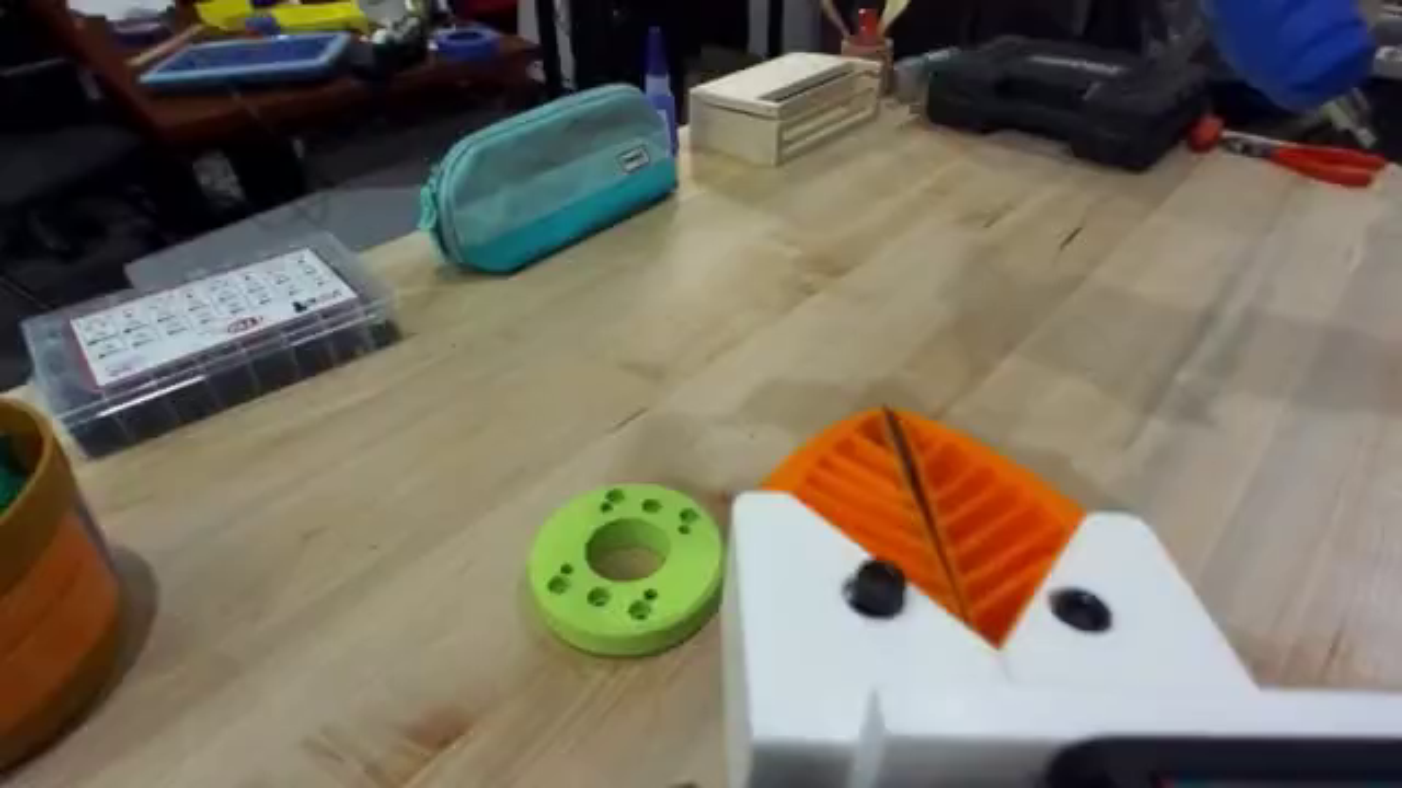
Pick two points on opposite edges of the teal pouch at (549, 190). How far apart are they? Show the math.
Real span ≈ 10.0 cm
Endpoints: (514, 117), (573, 239)
Span in the image = √((573 - 514)² + (239 - 117)²) = 136 px
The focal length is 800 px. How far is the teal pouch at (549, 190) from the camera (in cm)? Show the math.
Depth = focal length × real span / span in the image = 800 × 10.0 / 136 = 58.8 cm
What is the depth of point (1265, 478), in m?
0.422
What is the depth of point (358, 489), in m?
0.426
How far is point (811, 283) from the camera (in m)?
0.590
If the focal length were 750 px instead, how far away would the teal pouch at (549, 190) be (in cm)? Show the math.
Depth = focal length × real span / span in the image = 750 × 10.0 / 136 = 55.1 cm
